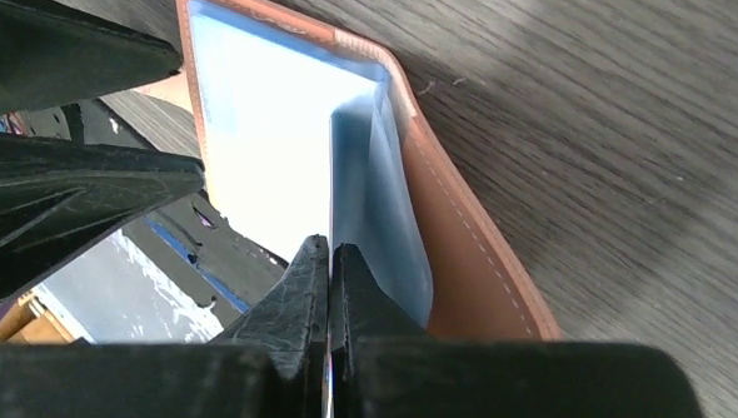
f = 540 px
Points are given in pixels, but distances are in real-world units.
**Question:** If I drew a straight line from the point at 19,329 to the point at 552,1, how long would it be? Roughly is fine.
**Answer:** 420 cm

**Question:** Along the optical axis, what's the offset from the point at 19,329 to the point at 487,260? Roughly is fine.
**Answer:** -334 cm

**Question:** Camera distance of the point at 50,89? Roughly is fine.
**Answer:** 18 cm

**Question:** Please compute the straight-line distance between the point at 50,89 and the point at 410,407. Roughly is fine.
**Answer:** 20 cm

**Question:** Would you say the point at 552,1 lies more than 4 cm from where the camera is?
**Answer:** yep

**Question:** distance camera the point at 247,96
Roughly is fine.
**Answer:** 17 cm

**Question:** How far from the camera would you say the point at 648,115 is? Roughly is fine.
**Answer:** 11 cm

